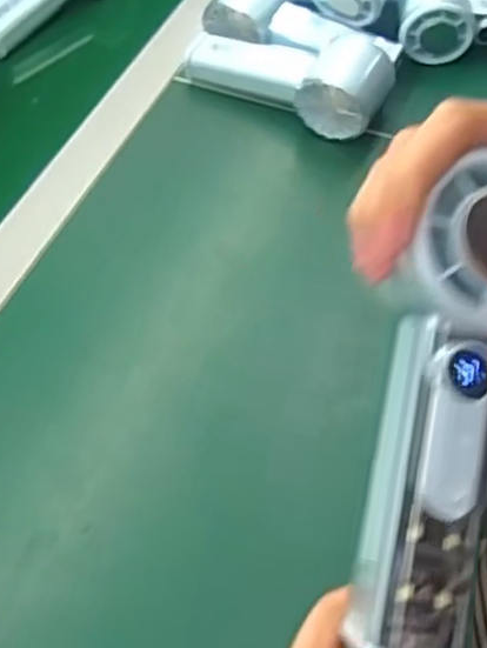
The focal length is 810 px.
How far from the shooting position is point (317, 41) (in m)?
0.582

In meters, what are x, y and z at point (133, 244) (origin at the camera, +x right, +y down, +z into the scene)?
(-0.075, -0.056, 0.557)

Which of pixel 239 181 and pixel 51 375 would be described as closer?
pixel 51 375

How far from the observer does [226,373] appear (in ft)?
1.632

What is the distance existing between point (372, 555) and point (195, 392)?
240mm

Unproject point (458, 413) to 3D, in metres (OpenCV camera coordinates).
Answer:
(0.064, 0.025, 0.249)

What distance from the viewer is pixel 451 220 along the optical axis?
0.797 feet

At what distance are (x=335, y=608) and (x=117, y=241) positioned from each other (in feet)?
1.103

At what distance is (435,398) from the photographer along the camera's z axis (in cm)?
25.1

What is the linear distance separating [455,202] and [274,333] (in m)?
0.274

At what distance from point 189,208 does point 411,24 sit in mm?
219

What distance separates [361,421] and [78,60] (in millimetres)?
465

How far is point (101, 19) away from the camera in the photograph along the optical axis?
0.730 m

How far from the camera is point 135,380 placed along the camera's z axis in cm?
49.2

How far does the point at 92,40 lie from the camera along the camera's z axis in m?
0.722

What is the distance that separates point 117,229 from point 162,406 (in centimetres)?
14.4

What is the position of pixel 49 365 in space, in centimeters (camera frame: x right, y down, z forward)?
(-11.2, 2.1, 48.9)

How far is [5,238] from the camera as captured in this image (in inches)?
22.12

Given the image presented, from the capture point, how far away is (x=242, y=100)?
1.959ft
